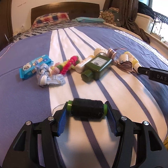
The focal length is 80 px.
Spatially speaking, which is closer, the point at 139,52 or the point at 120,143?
the point at 120,143

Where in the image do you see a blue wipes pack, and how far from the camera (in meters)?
(28,72), 0.161 meters

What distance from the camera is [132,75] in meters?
0.175

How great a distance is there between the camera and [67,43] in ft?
1.027

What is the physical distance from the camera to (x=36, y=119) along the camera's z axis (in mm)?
103

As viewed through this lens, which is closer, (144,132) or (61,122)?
(144,132)

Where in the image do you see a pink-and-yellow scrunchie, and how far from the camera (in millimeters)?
[68,64], 164 millimeters

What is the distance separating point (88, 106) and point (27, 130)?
0.253ft

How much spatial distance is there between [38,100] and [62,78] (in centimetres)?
6.5

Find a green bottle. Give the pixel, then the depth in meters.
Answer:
[98, 65], 0.159 meters

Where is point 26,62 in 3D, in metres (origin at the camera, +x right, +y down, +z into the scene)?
(-0.199, -0.075, 0.214)

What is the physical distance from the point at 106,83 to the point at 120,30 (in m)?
0.998

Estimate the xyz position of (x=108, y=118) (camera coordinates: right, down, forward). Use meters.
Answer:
(0.031, 0.045, 0.094)

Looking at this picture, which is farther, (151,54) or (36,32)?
(36,32)

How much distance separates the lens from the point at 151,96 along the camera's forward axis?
0.425 feet

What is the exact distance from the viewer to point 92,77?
0.160 metres

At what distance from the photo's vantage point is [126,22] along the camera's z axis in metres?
0.934

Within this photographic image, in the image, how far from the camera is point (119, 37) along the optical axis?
1.533 ft

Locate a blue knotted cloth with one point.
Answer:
(48, 77)

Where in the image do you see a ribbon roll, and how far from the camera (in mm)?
(123, 63), 181 mm

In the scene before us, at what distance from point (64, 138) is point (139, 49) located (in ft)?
1.748

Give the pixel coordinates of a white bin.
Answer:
(145, 24)

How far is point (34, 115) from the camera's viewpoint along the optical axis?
0.107 metres
